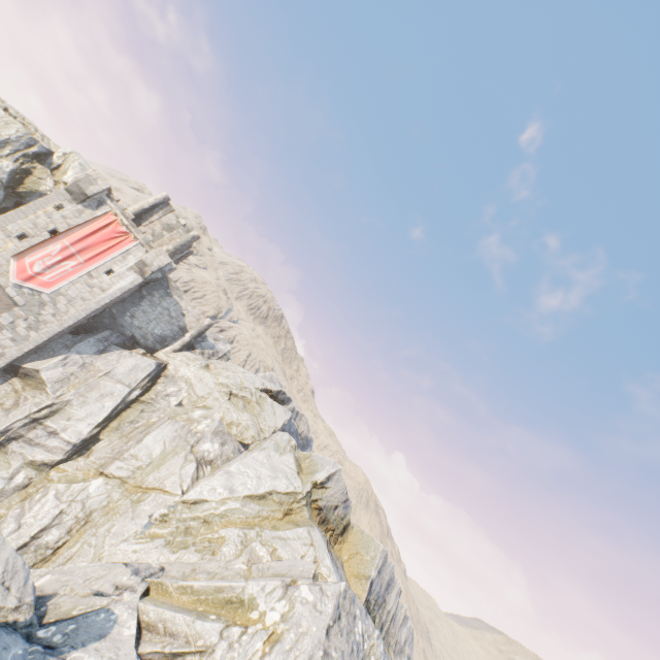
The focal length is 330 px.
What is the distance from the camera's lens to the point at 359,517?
216 feet

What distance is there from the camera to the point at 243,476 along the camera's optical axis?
2145 centimetres

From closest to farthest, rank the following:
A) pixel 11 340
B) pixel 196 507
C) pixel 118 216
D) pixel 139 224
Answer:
1. pixel 196 507
2. pixel 11 340
3. pixel 118 216
4. pixel 139 224

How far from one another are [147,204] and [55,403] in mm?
20574

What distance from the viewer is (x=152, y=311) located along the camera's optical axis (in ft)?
104

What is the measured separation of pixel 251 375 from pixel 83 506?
17914mm

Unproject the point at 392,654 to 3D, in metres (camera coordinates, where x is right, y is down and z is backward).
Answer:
(4.40, 22.90, -23.30)

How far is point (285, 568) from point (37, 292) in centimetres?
2657

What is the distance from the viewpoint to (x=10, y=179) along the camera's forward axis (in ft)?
85.5

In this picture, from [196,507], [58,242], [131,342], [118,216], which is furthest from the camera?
[131,342]

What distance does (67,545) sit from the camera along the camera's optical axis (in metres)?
17.1

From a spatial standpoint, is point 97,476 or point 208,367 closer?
point 97,476

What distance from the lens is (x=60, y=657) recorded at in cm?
930

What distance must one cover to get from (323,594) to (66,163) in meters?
39.1

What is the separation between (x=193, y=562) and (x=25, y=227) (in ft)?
88.4

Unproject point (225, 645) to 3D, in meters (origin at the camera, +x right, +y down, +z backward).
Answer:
(-3.53, 10.61, -11.12)

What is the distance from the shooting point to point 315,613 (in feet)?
42.6

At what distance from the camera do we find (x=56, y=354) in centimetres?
2620

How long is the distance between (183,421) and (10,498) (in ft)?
33.6

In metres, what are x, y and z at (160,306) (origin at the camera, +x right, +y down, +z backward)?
(-16.42, -2.25, -31.94)

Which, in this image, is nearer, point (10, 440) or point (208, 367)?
point (10, 440)

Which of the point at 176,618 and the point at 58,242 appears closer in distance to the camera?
the point at 176,618

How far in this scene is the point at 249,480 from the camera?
2139cm
